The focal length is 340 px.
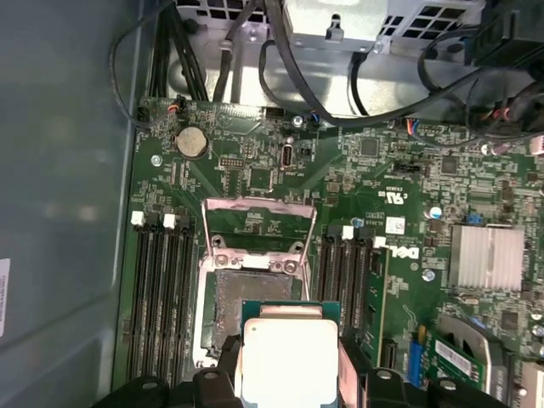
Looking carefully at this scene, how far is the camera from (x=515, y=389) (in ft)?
0.749

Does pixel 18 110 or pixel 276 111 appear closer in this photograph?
pixel 18 110

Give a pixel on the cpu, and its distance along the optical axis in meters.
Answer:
(290, 356), 0.151 meters

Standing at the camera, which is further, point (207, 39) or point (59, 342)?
point (207, 39)

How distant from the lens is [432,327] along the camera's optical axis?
236 mm

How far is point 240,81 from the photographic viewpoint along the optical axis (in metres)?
0.251

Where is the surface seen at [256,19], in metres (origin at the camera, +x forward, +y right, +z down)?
(0.239, -0.010, -0.135)

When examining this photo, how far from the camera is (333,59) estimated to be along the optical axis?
252 millimetres

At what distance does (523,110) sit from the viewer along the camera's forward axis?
23.1 cm

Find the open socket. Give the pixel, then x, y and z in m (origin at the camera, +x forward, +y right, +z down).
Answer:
(253, 293), at (0.228, -0.012, 0.057)

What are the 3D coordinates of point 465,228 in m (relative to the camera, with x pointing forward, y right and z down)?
(0.226, 0.131, 0.013)

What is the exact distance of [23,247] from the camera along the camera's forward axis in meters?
0.135

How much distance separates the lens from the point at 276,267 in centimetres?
22.8

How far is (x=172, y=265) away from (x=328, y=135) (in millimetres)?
141

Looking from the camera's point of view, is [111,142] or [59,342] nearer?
[59,342]

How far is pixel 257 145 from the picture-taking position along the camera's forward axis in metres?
0.236

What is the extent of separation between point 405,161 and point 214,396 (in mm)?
201

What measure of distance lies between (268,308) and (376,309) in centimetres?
8.7

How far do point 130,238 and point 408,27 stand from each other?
24.2 centimetres
